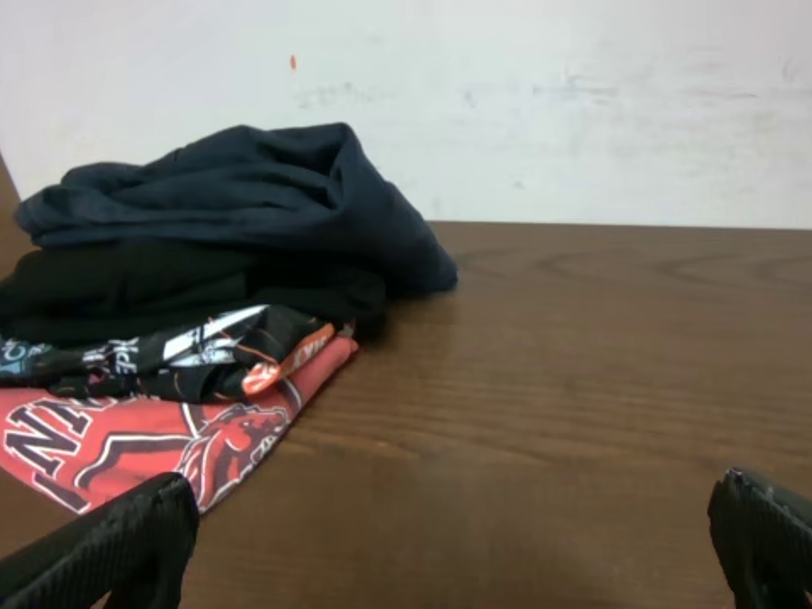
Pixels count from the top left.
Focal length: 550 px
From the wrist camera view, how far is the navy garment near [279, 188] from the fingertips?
~272 millimeters
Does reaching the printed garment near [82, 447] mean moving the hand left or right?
Left
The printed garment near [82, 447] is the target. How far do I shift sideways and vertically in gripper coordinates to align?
Left 198 millimeters, down 123 millimeters
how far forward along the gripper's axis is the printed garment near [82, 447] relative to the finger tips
~155 millimeters
